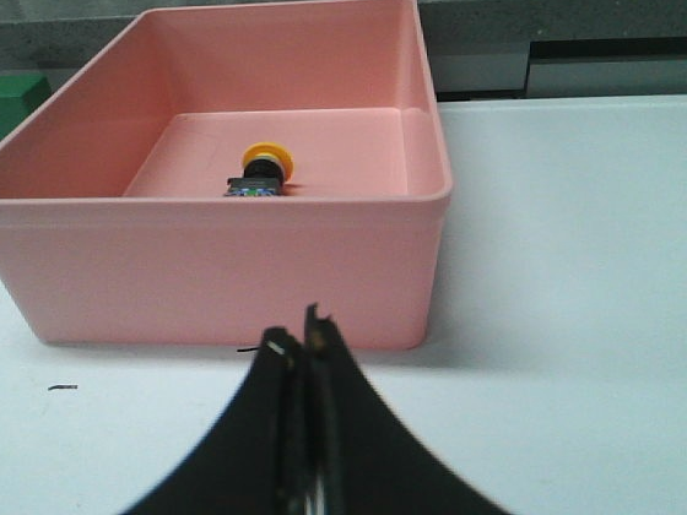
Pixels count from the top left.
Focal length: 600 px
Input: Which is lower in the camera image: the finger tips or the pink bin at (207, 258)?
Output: the finger tips
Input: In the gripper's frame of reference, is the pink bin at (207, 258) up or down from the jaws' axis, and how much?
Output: down by 55 mm
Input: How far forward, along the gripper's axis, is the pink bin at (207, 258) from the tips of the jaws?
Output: 166 mm
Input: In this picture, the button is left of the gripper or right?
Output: left
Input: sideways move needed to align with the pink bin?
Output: left by 44 mm
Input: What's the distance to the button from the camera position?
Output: 425 mm
